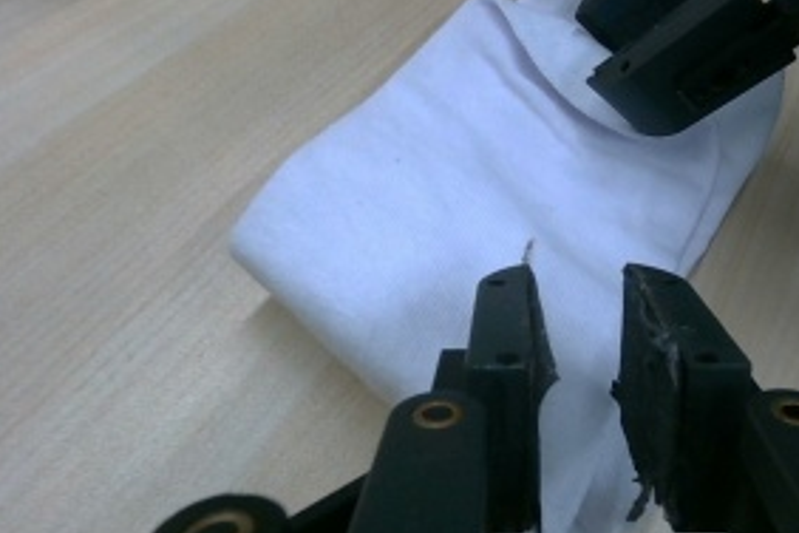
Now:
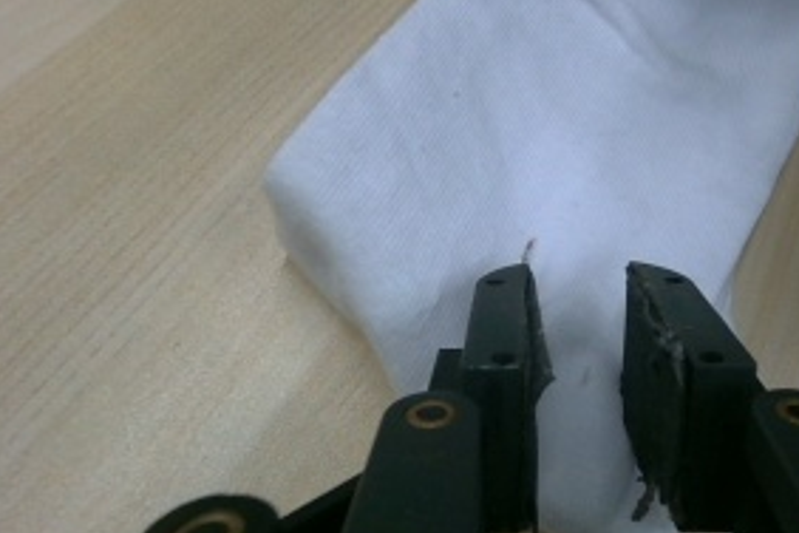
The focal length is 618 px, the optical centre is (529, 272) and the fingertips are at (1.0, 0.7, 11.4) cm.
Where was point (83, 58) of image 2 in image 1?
[131, 103]
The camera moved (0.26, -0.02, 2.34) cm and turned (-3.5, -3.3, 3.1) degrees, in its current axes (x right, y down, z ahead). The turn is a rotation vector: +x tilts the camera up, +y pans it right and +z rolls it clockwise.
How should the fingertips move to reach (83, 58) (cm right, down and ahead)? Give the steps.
Match in image 1: (131, 103)
Lens distortion: small
Corrected for the turn = (131, 103) rotated by (3.5, 3.3, -3.1) degrees = (164, 89)
Shift in x = 164 − 83 = 81 px
Pixels from centre = 164 − 529 = -365 px
Depth = (focal length × move right − pixels from centre × move ahead) / shift = (618 × 0.26 − (-365) × 2.34) / 81 = (160.68 − (-854.1)) / 81 = 1014.78 / 81 = 12.5 cm
Right of the camera = (x − centre x) × depth / focal length = (83 − 529) × 12.5 / 618 = -9.0 cm
Down from the camera = (y − centre y) × depth / focal length = (58 − 272) × 12.5 / 618 = -4.3 cm
Offset = (right, down, depth) − fingertips = (-9.0, -4.3, 12.5) − (1.0, 0.7, 11.4) = (-10.0, -5.0, 1.1) cm
Between the fingers? no
